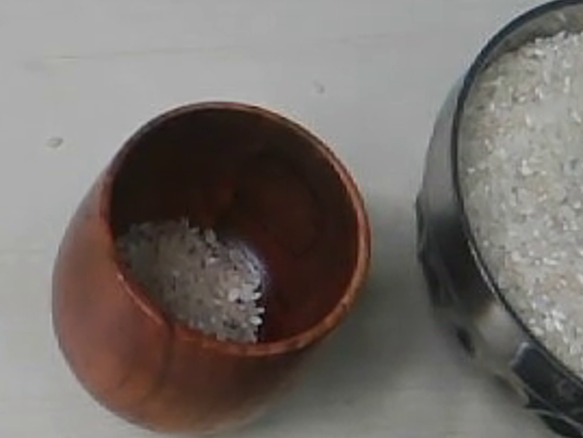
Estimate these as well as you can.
the cup span across: 8.5 centimetres.
more distant of the bowl / the cup: The bowl.
3D distance between the bowl located at [443, 256] and the cup located at [102, 321]: 10.1 centimetres.
